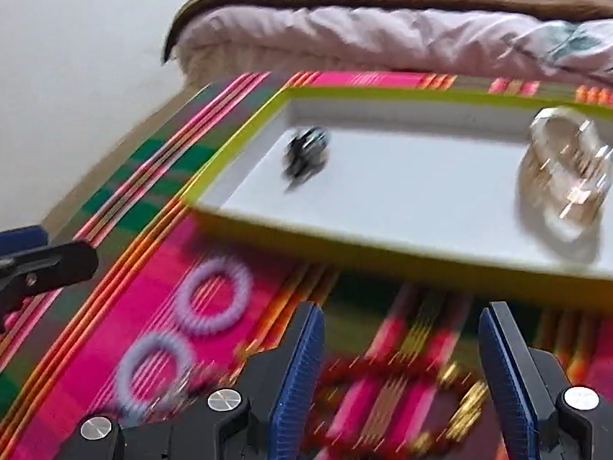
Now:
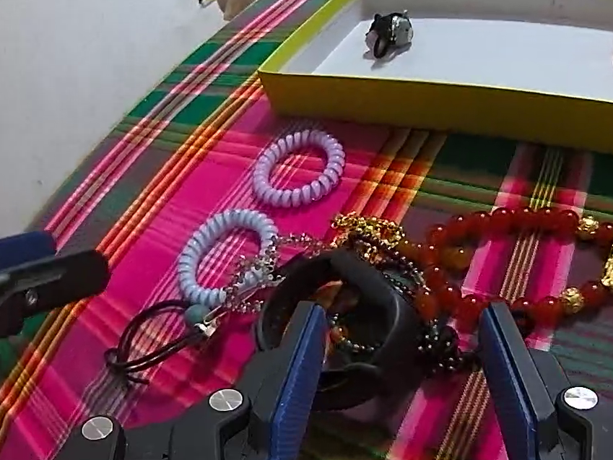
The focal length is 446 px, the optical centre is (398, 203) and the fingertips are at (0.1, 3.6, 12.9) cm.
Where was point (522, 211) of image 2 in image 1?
[391, 359]
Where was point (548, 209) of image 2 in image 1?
[415, 358]
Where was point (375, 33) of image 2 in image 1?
[292, 153]
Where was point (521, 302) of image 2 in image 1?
[379, 441]
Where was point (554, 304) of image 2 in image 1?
[406, 446]
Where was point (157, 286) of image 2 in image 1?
[99, 392]
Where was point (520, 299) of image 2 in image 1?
[378, 438]
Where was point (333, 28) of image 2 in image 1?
[257, 143]
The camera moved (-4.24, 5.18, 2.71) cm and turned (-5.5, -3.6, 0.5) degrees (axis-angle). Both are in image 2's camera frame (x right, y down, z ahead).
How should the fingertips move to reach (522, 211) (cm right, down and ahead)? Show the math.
In image 1: (391, 359)
Lens distortion: small
Corrected for the turn = (391, 359) rotated by (5.5, 3.6, -0.5) degrees = (420, 312)
Shift in x = 420 − 522 = -102 px
Pixels from centre = 420 − 398 = 22 px
Depth = (focal length × move right − pixels from centre × move ahead) ÷ shift = (446 × (-4.24) − 22 × 2.71) ÷ (-102) = (-1891.04 − 59.62) ÷ (-102) = -1950.66 ÷ (-102) = 19.1 cm
Right of the camera ≈ 5.5 cm
Down from the camera ≈ 0.3 cm
Offset = (right, down, depth) − fingertips = (5.5, 0.3, 19.1) − (0.1, 3.6, 12.9) = (5.4, -3.3, 6.2) cm
Is that point where the fingertips would close? no
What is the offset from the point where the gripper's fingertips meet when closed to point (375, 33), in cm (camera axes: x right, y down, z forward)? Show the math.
In image 1: (292, 153)
Lens distortion: too large to triangulate
Depth ≈ 29.3 cm
Right of the camera ≈ -1.6 cm
Down from the camera ≈ -11.8 cm
Offset = (right, down, depth) − fingertips = (-1.6, -11.8, 29.3) − (0.1, 3.6, 12.9) = (-1.7, -15.4, 16.4) cm
Is that point where the fingertips would close? no
